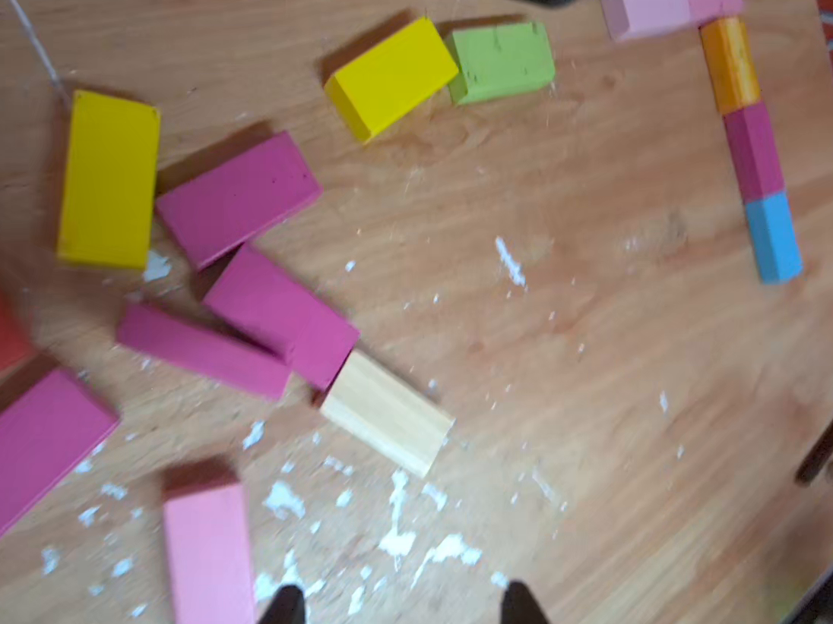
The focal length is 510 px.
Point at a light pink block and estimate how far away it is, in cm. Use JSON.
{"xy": [210, 575], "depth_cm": 19.2}
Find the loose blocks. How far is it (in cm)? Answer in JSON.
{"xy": [232, 196], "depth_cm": 20.1}
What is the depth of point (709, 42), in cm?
34.7
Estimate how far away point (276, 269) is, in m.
0.207
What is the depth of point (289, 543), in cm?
21.8
